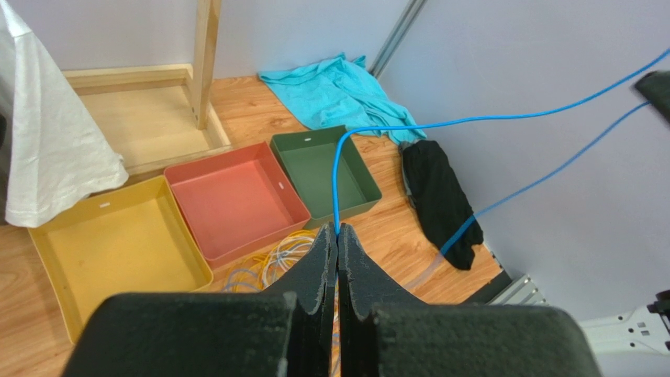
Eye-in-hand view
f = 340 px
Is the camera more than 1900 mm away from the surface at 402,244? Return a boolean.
false

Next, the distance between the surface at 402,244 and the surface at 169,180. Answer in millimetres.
490 mm

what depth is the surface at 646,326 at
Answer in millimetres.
444 mm

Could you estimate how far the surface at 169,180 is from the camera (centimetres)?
60.5 cm

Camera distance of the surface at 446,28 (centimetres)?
85.2 cm

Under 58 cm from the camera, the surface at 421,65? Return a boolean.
false

